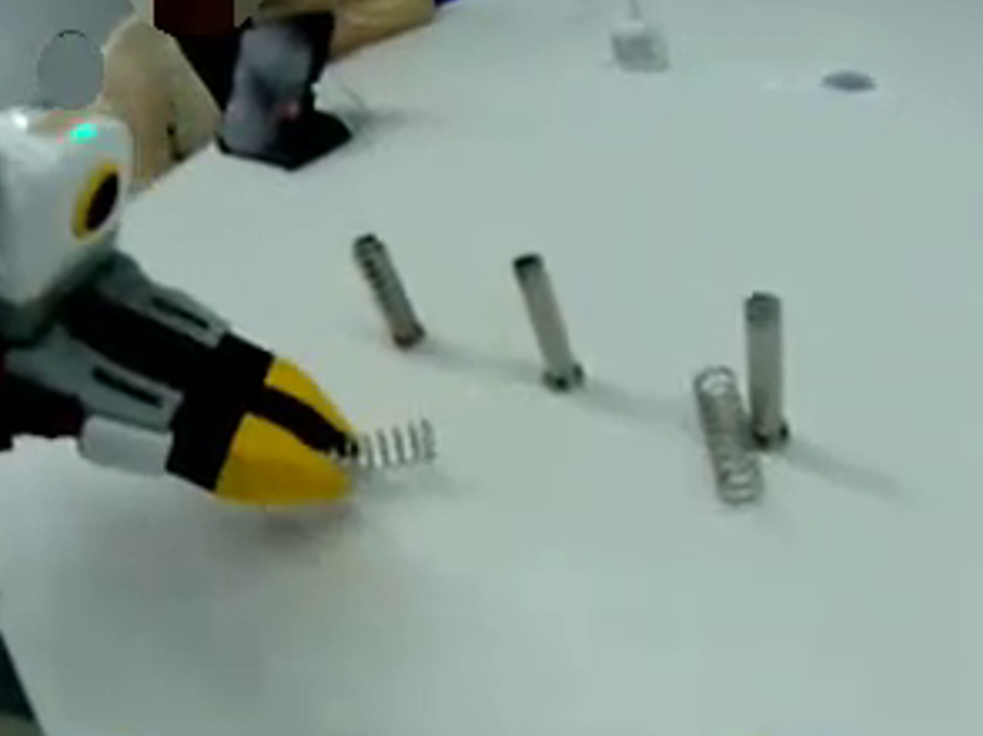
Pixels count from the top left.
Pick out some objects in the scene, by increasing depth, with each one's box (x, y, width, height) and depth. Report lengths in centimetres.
- metal cylindrical rod: [746, 291, 43, 157], 18.9 cm
- metal cylindrical rod: [515, 254, 70, 137], 27.5 cm
- metal cylindrical rod: [351, 234, 74, 114], 30.0 cm
- black smartphone: [217, 13, 134, 158], 61.1 cm

